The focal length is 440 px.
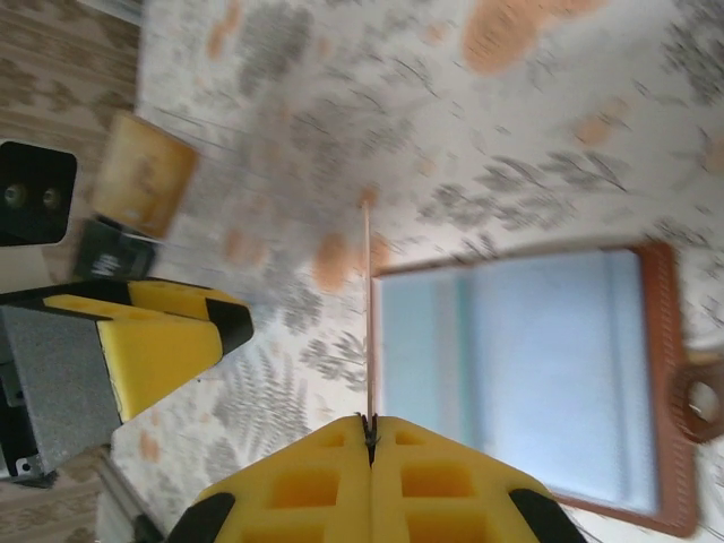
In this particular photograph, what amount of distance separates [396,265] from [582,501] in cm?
14.6

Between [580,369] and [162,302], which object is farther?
[162,302]

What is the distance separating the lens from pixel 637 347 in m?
0.164

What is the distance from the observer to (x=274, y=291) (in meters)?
0.357

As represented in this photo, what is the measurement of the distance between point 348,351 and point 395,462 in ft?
0.719

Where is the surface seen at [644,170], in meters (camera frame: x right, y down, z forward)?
(0.108, -0.039, 0.169)

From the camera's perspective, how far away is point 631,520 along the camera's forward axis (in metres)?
0.163

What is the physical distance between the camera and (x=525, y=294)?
19.6 centimetres

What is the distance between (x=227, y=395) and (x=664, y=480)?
345mm

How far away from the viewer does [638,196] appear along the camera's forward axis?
0.170 m

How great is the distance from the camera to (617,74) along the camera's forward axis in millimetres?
178

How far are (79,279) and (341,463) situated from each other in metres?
0.386

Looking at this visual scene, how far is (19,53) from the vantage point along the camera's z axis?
0.631 m

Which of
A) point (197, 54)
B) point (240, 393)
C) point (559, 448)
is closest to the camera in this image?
point (559, 448)

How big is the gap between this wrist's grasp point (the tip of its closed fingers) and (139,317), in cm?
10.7

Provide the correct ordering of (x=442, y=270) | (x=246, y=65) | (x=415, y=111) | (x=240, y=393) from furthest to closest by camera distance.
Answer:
(x=246, y=65), (x=240, y=393), (x=415, y=111), (x=442, y=270)

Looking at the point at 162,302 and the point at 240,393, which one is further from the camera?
the point at 240,393

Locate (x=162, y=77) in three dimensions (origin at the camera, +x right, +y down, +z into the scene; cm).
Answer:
(-27.8, -26.5, 59.9)

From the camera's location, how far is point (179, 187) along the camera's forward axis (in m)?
0.324

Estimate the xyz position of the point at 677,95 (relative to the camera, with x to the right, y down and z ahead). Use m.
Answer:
(0.116, -0.065, 0.163)

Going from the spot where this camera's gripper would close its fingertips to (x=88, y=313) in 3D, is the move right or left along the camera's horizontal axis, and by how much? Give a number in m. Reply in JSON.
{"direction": "left", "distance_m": 0.097}

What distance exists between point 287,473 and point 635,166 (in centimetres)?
17.2

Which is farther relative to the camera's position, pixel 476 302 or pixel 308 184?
pixel 308 184

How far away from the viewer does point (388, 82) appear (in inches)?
10.85

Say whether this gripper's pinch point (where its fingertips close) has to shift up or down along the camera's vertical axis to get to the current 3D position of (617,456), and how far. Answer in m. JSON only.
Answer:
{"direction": "down", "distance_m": 0.035}

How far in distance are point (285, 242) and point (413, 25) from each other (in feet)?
0.583

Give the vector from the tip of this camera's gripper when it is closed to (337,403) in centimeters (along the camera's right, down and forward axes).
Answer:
(-2.0, 5.2, 19.9)
